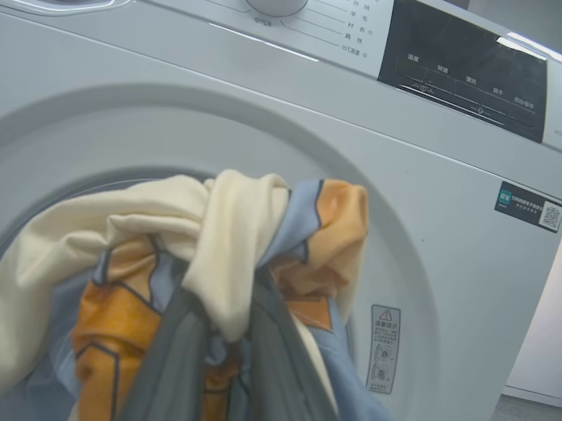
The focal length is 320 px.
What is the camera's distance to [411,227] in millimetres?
269

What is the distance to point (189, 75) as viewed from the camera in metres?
0.23

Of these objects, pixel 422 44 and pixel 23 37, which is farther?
pixel 422 44

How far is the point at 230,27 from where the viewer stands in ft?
0.79

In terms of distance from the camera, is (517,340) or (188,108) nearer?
(188,108)

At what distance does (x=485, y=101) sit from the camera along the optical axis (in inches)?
11.21

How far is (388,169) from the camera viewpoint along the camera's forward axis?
264 millimetres

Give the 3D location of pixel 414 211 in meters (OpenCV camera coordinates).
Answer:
(0.104, 0.001, 0.269)

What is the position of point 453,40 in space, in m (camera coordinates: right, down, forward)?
(0.143, -0.142, 0.282)

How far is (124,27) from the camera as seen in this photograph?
225mm

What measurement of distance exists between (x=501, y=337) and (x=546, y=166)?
0.497ft

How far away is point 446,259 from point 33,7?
380 mm

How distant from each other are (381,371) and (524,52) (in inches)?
12.09

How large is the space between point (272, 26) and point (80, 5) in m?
0.15

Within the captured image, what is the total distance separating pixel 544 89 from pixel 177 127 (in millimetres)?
314

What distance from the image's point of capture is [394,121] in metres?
0.27

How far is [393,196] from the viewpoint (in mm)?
264

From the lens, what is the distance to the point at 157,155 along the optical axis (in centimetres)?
23.3

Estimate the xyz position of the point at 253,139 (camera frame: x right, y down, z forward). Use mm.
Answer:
(-22, -55, 245)

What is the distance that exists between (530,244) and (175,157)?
0.30 meters
